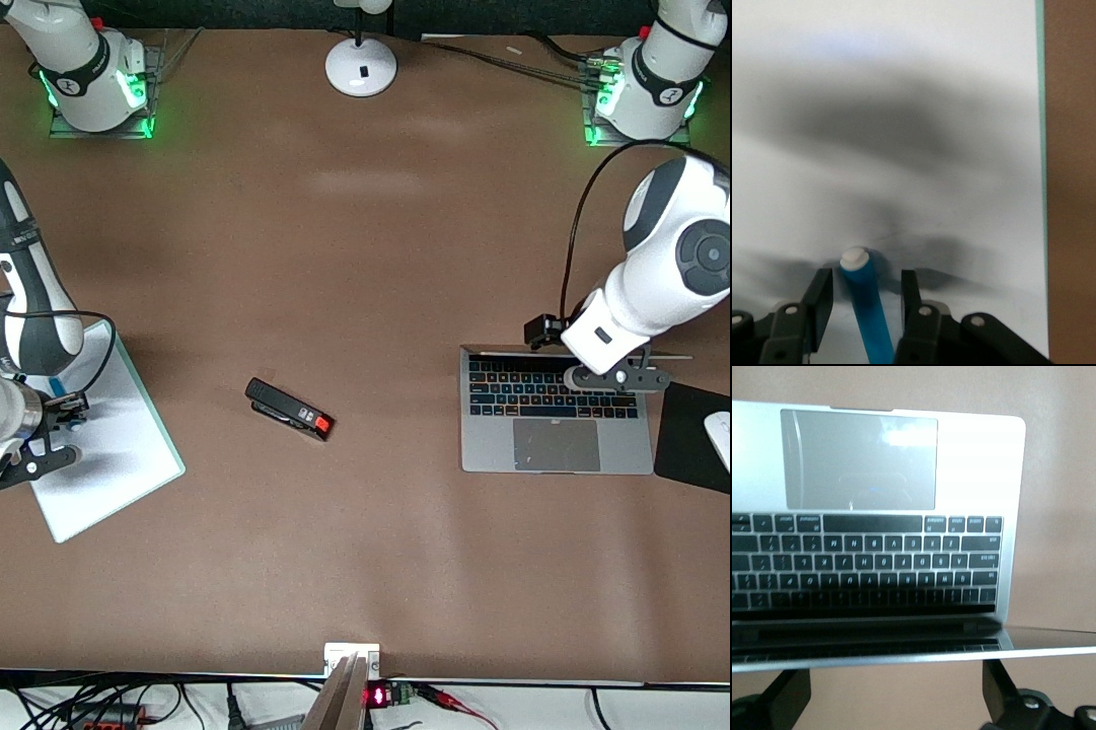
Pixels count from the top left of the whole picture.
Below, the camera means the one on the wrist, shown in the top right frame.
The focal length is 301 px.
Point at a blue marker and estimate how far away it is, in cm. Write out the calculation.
Position in the image: (867, 305)
Endpoints: (854, 311), (881, 302)
Apparent span = √((881 - 854)² + (311 - 302)²) = 28 px
Physical span ≈ 1.5 cm
Distance from the camera = focal length · physical span / apparent span = 301 · 1.5 / 28 = 16.1 cm
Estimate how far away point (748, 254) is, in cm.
16.3
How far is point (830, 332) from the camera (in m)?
0.178
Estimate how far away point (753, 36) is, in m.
0.130
